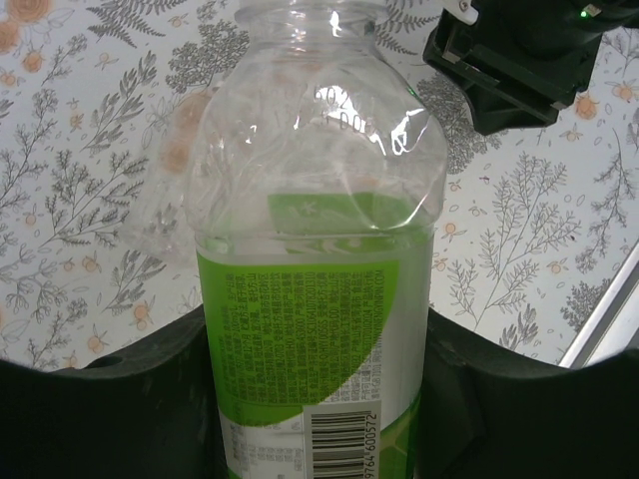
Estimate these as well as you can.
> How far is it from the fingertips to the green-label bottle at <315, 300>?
about 7.4 centimetres
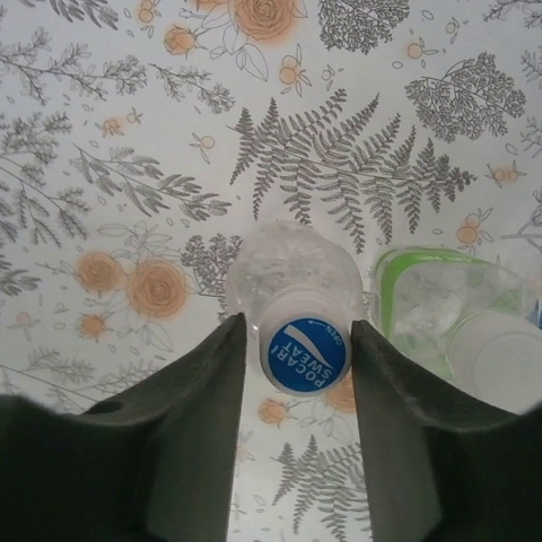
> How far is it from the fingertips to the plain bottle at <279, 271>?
about 14.9 centimetres
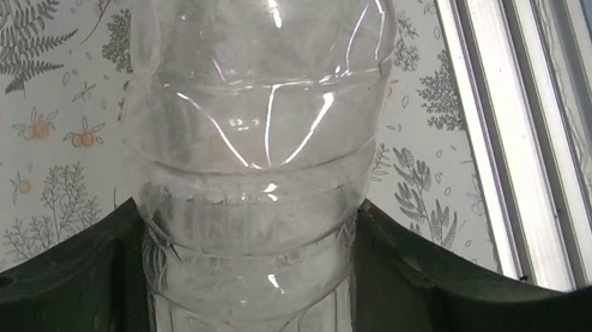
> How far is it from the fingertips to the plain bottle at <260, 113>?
about 6.9 centimetres
